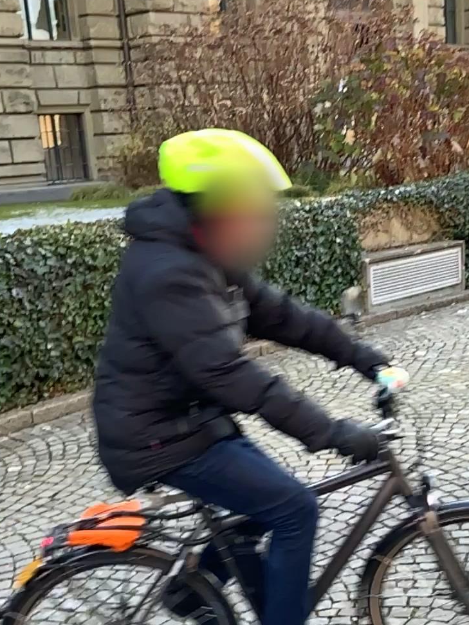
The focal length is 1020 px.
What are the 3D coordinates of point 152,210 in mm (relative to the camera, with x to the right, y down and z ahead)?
(-202, -249, 2576)

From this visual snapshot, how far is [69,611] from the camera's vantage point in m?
3.98

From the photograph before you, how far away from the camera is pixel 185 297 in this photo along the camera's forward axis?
8.29 ft

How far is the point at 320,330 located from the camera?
3066 mm

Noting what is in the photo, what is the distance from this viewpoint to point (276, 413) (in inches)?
101

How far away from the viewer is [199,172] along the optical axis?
8.22 ft

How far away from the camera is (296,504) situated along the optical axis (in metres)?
2.72

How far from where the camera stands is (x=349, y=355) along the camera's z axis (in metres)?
3.01

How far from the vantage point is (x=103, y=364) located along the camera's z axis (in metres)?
2.65

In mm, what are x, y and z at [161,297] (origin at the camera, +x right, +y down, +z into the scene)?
(-176, -36, 2523)

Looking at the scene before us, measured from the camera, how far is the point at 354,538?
2.95m
